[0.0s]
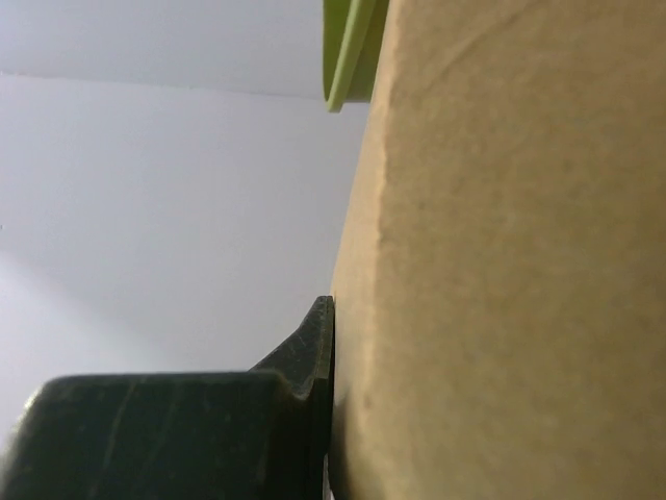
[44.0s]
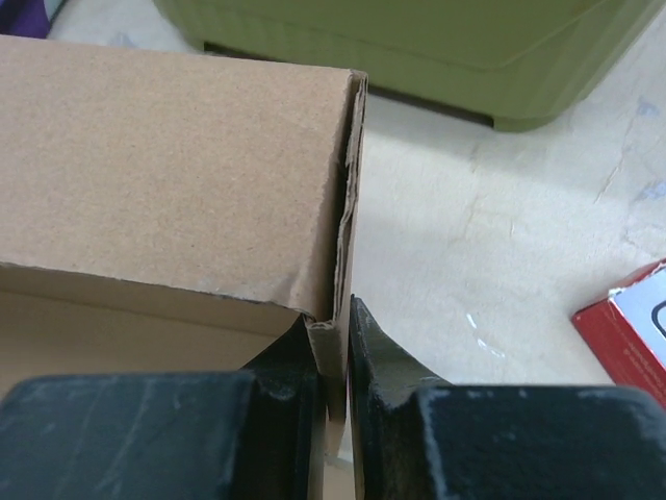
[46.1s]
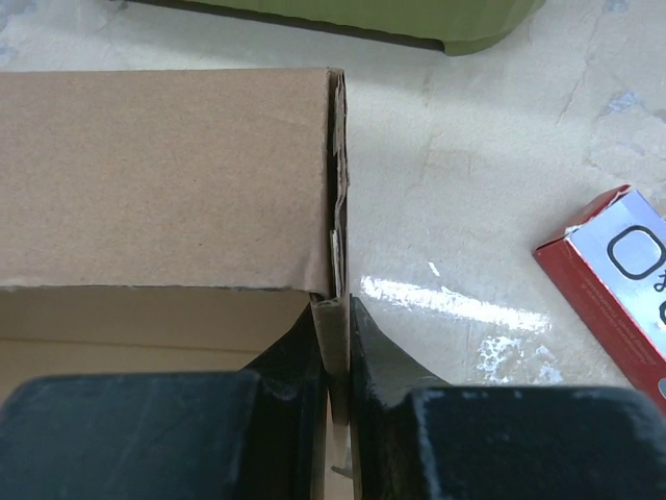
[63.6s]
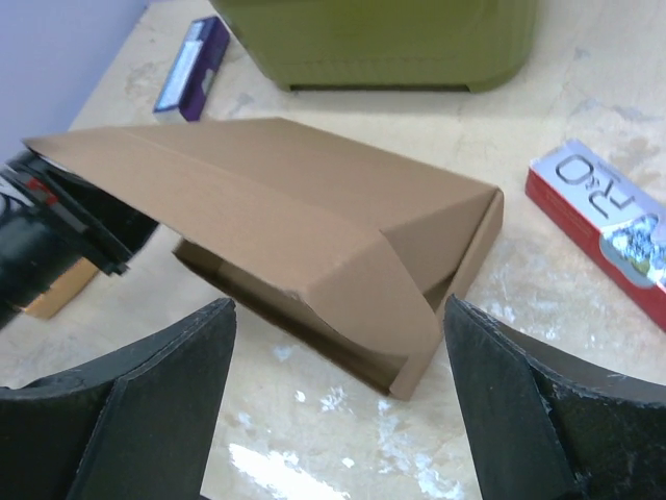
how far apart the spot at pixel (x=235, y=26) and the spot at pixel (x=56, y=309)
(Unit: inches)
16.2 inches

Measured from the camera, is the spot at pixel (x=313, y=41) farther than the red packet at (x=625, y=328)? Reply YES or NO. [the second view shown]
YES

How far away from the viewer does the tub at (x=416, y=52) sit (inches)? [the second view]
9.7 inches

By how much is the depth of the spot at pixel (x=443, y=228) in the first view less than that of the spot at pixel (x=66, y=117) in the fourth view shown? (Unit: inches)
25.7 inches

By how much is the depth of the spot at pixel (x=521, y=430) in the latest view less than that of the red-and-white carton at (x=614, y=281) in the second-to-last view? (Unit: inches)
4.5 inches

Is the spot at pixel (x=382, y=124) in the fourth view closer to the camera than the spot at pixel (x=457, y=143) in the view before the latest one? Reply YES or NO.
NO

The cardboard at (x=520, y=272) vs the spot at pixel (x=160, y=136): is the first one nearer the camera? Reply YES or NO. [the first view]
YES

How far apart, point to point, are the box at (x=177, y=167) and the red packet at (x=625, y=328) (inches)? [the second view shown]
8.7 inches

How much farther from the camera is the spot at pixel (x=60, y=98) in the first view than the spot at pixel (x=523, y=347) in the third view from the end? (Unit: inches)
19.8 inches

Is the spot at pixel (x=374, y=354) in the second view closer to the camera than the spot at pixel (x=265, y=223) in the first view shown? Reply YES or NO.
YES

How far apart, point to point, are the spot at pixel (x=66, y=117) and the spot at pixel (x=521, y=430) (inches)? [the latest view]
34.0 inches

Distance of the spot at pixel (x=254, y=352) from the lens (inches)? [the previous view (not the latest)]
9.3 inches

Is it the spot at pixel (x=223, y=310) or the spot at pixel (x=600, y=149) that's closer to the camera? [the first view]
the spot at pixel (x=600, y=149)

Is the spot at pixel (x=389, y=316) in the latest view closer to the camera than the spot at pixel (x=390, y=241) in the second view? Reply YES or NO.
YES

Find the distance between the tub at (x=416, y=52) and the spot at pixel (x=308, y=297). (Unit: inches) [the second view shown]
9.0 inches

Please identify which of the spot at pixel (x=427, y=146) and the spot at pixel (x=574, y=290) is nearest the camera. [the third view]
the spot at pixel (x=574, y=290)

